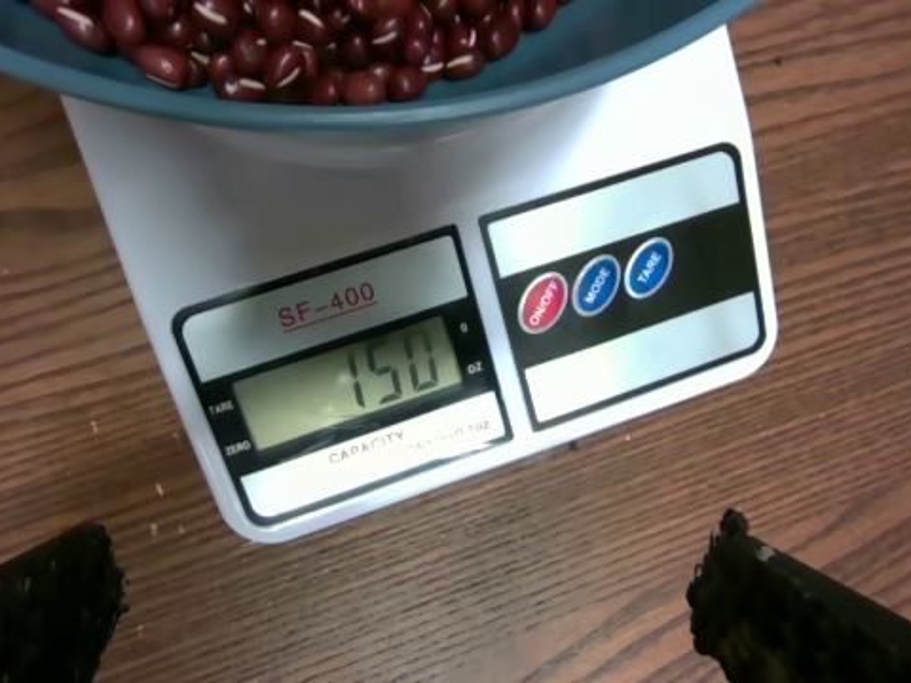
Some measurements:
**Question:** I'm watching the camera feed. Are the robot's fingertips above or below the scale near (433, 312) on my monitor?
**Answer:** Below.

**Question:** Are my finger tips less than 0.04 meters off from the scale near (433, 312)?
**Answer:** No.

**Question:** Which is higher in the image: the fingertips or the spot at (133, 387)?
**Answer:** The spot at (133, 387).

